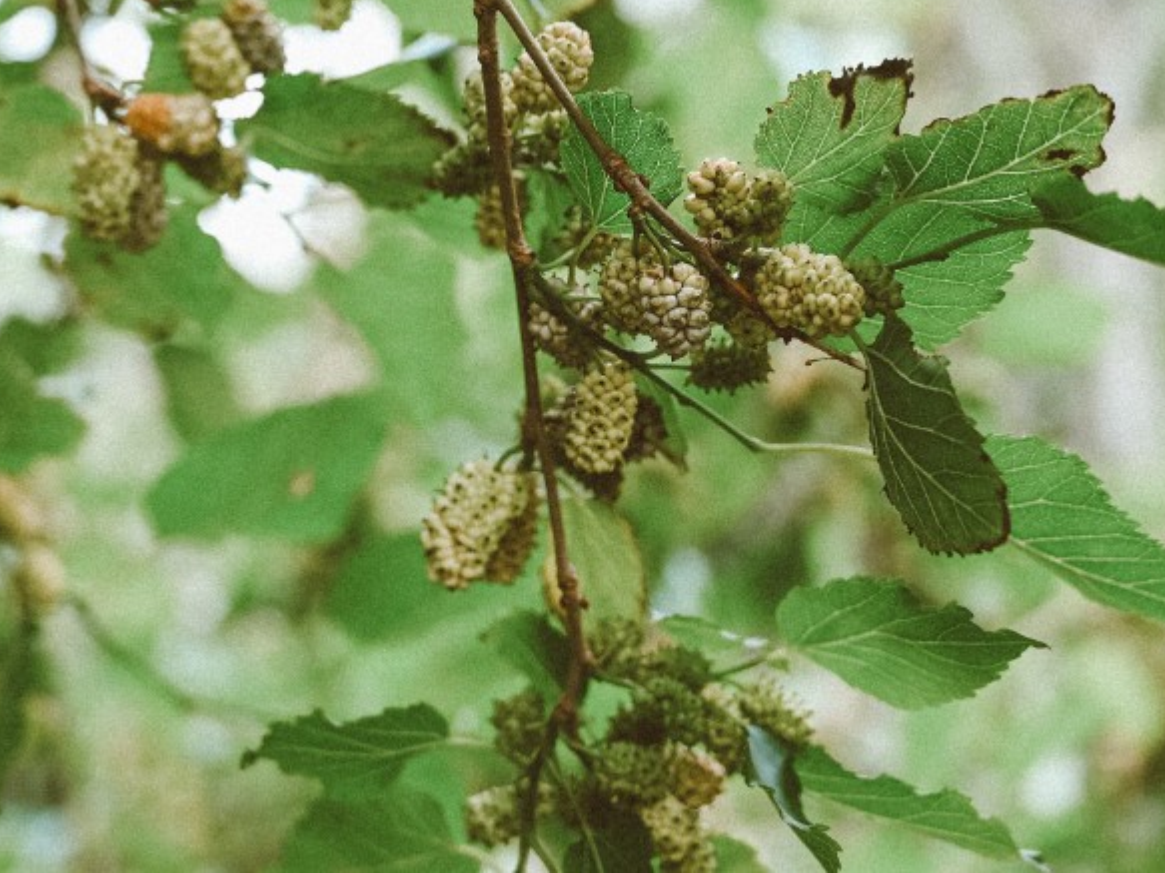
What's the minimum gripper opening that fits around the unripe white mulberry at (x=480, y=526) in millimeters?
approximately 16 millimeters
